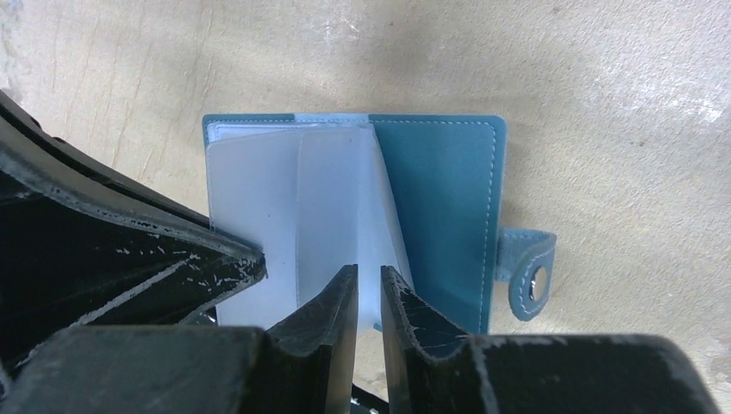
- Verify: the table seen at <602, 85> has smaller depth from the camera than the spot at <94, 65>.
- yes
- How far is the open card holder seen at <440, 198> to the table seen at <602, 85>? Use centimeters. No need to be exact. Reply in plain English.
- Going straight from the open card holder seen at <440, 198> to the table seen at <602, 85> covers 7 cm.
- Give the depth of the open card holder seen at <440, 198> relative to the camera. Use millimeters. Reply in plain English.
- Measured from the camera, the open card holder seen at <440, 198> is 143 mm away.
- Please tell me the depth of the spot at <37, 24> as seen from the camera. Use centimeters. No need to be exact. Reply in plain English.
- Along the camera's viewing axis, the spot at <37, 24> is 23 cm out.
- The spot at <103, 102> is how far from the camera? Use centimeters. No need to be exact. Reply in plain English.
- Along the camera's viewing axis, the spot at <103, 102> is 23 cm out.
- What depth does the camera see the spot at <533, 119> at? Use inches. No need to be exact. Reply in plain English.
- The spot at <533, 119> has a depth from the camera of 6 in.
